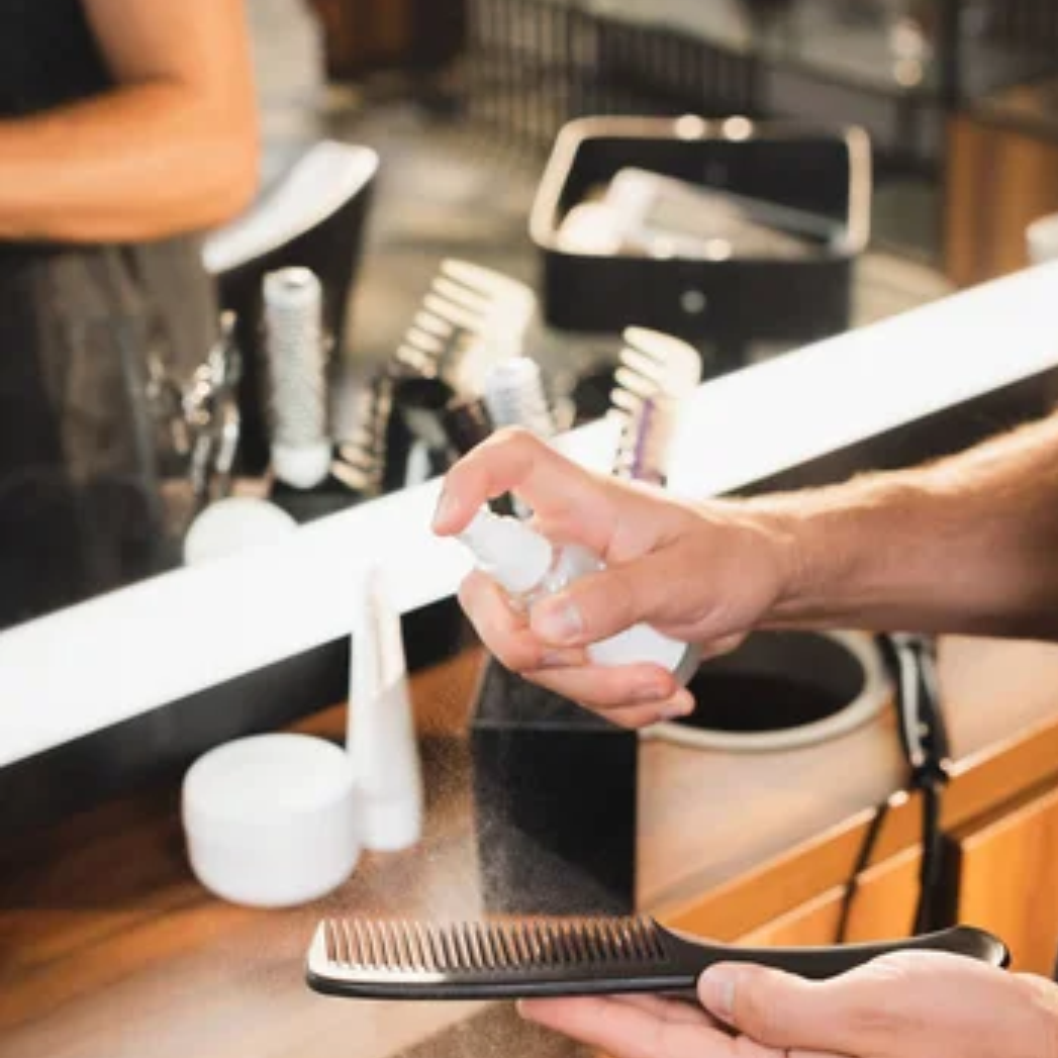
**Question:** In this picture, how far from the camera is the spray bottle located at (556,577) (centimetres)? A rough figure will do.
**Answer:** 113 cm.

**Question:** Can u tell how long the black comb located at (568,956) is
[centimetres] A rough figure will do.
**Answer:** 23 cm.

**Question:** Set the gripper width for the spray bottle located at (556,577): how wide is it (centimetres)? A rough figure will do.
**Answer:** 3 cm.

**Question:** Estimate how far from the lens the black comb located at (568,956) is. [centimetres] A rough figure will do.
**Answer:** 103 cm.

